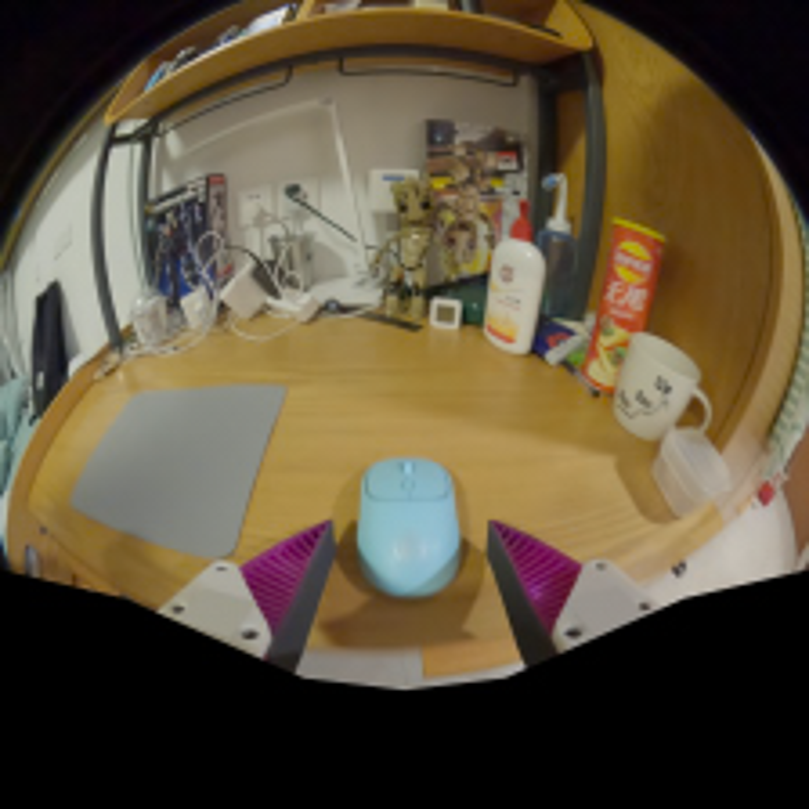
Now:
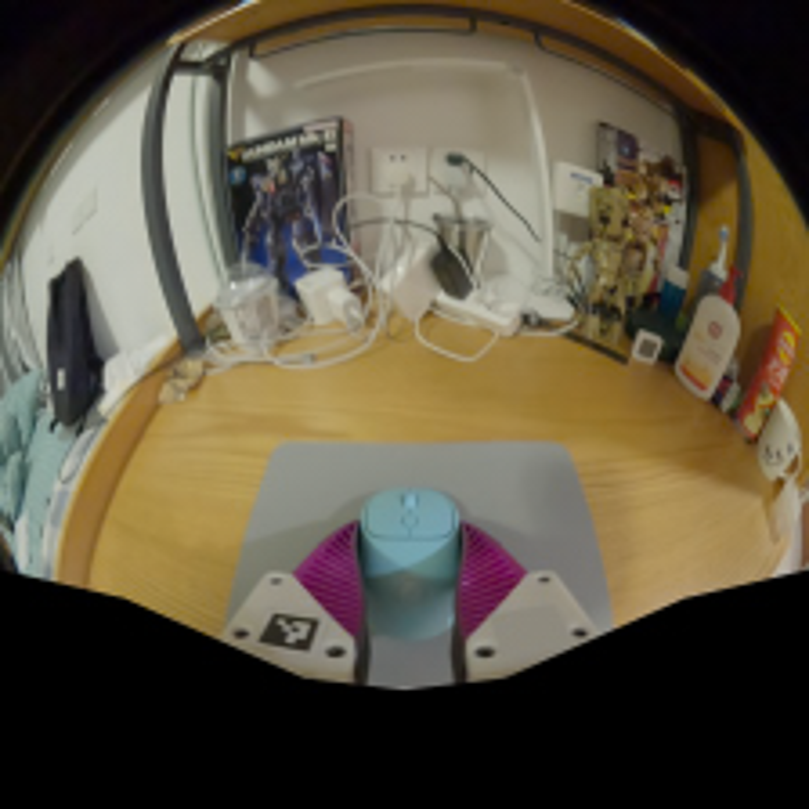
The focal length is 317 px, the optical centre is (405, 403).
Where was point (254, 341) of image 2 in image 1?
[148, 340]
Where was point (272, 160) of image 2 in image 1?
[169, 212]
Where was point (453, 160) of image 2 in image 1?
[290, 191]
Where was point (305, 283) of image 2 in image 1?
[186, 299]
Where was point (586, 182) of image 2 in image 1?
[396, 180]
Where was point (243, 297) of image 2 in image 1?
[143, 310]
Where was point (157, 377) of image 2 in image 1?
[92, 365]
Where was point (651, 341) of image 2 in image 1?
[447, 306]
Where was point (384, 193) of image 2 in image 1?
[244, 226]
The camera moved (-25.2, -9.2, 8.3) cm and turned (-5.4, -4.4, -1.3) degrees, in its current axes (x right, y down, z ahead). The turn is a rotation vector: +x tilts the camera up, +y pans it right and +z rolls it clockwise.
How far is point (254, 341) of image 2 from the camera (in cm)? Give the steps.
Match in image 1: (148, 340)
Lens distortion: too large to triangulate
Estimated depth ≈ 37.8 cm
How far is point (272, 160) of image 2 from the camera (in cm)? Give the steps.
Match in image 1: (169, 212)
Lens distortion: too large to triangulate
Estimated depth ≈ 31.7 cm
